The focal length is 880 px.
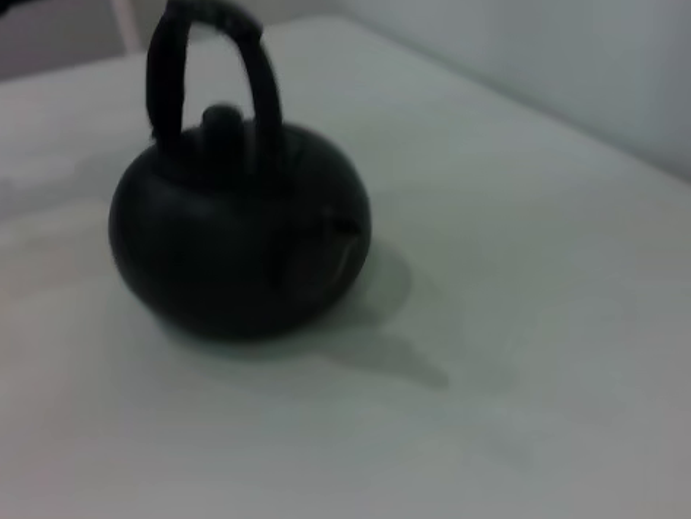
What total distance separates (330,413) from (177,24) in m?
0.177

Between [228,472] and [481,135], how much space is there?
320 millimetres

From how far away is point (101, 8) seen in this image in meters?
1.342

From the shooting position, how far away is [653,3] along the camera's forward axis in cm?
48.9

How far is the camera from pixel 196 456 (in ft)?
1.189

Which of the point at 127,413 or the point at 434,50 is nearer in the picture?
the point at 127,413

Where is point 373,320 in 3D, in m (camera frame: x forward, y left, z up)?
(0.429, -0.014, -0.030)

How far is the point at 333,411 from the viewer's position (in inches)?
14.87

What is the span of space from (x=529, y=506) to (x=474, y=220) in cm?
20.8

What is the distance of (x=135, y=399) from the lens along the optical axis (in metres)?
0.397

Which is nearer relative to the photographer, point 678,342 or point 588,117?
point 678,342

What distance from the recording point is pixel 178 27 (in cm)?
38.1

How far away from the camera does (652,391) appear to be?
36.7cm

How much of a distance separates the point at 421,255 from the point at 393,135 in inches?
6.08

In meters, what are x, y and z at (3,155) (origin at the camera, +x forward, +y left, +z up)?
(0.632, 0.239, 0.072)

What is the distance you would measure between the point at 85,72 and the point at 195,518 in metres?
0.526

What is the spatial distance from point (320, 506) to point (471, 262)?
0.175 m

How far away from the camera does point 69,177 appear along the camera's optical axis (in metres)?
0.593

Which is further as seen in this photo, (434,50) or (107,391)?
(434,50)

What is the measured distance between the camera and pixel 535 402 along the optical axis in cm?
36.8

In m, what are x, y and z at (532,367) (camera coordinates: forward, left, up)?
(0.387, -0.083, -0.048)
